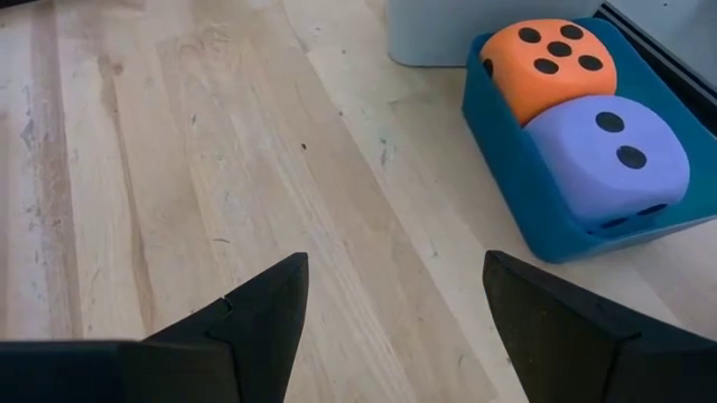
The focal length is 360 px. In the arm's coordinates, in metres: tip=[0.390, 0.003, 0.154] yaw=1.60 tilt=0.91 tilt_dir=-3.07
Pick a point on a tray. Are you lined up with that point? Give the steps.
Tray: at (527, 224)
Going straight down, the gripper lands at: (388, 350)
Offset right in the picture ~ 0.107 m
Offset up in the picture ~ 0.085 m
Picture right, in the arm's axes = (cos(yaw), sin(yaw)) = (cos(1.60), sin(1.60)) = (-0.029, 1.000)
Picture up, in the arm's axes = (-sin(yaw), cos(yaw)) = (-1.000, -0.029)
Move = offset right * picture right + offset up * picture up = 0.107 * (-0.029, 1.000) + 0.085 * (-1.000, -0.029) = (-0.088, 0.105) m
Goal = tip + move = (0.390, 0.003) + (-0.088, 0.105) = (0.302, 0.108) m
Length of the move = sqrt((-0.088)**2 + 0.105**2) = 0.137 m
Lined up (within 0.02 m)? 0.137 >= 0.02, so no
